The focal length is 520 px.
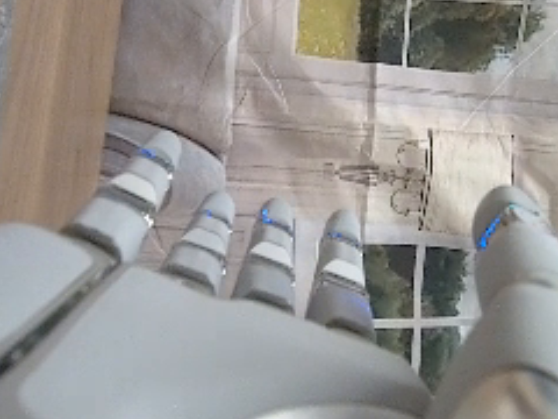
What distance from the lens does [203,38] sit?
0.56m

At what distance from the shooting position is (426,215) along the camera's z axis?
1.966 ft

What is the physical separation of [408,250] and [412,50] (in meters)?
0.21

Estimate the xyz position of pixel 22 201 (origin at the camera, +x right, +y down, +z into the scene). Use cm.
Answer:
(-16.2, -0.5, 33.5)

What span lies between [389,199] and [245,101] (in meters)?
0.20

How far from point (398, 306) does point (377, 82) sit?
0.24 metres

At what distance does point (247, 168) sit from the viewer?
1.897 ft

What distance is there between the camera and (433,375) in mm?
621

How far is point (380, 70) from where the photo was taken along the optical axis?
22.51 inches

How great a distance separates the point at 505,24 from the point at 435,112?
0.12 metres

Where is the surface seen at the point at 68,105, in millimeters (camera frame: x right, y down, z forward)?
(-163, -75, 406)

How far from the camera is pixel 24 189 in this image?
0.34 meters

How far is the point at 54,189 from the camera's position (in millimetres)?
398

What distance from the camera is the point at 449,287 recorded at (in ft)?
2.04

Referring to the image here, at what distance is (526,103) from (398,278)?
23.9cm

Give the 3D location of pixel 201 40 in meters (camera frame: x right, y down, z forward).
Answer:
(-0.083, -0.170, 0.556)

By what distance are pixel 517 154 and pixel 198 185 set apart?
37.3cm

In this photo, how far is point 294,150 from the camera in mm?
582
